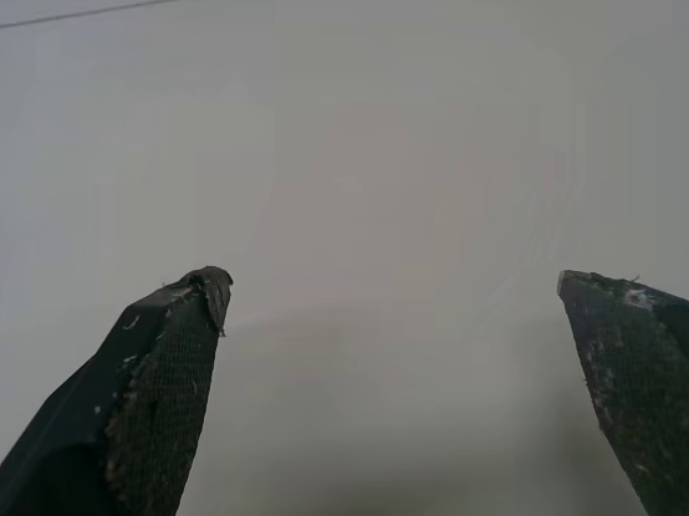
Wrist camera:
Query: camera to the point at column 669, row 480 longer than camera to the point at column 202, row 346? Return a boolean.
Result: False
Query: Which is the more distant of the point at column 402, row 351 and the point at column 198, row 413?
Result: The point at column 402, row 351
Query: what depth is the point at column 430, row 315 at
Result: 128 mm
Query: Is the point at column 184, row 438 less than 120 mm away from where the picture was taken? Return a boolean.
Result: True
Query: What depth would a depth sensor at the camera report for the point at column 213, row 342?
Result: 95 mm
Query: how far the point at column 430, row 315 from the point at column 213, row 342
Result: 58 mm
